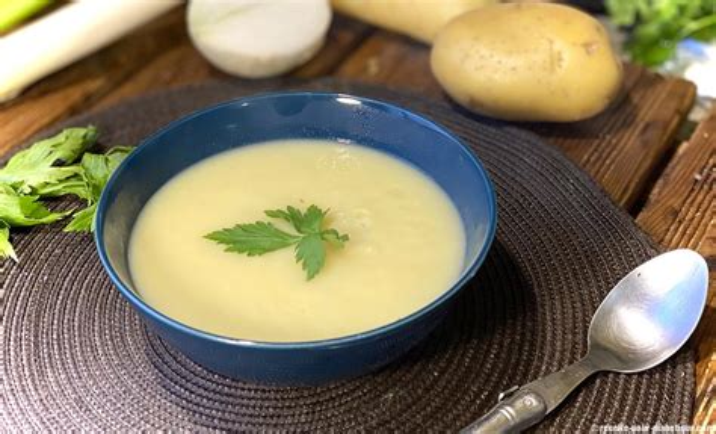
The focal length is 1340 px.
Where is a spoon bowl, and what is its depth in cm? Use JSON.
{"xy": [650, 313], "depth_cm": 52.6}
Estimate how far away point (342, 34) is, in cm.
77.7
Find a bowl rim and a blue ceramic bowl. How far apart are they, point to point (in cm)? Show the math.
Bowl rim: pixel (320, 342), depth ≈ 47.0 cm
Blue ceramic bowl: pixel (286, 126), depth ≈ 59.8 cm
Difference in the image plane ≈ 8.7 cm
Depth difference = 59.8 − 47.0 = 12.8 cm
Distance = √(difference in the image plane² + depth difference²) = √(8.7² + 12.8²) = 15.5 cm
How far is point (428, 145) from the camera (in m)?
0.574
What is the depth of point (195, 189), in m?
0.574
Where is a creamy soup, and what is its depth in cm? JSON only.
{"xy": [275, 283], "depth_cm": 52.0}
